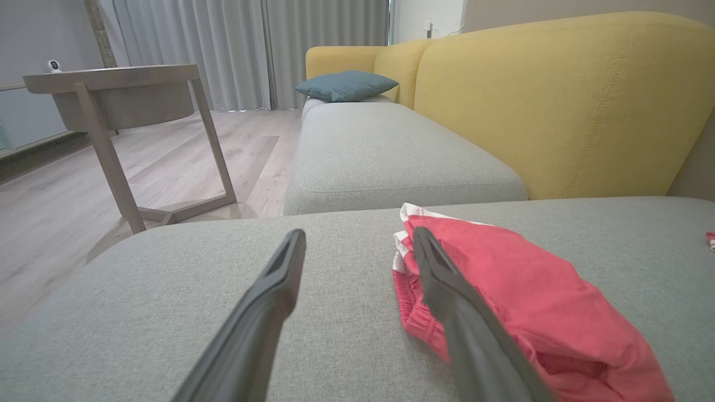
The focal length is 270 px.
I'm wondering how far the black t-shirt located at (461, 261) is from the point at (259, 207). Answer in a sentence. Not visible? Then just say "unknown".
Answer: unknown
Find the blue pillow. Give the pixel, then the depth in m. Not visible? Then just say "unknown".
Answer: (346, 85), 1.555 m
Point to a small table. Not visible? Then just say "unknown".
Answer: (111, 89)
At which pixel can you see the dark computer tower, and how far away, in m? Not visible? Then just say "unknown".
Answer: unknown
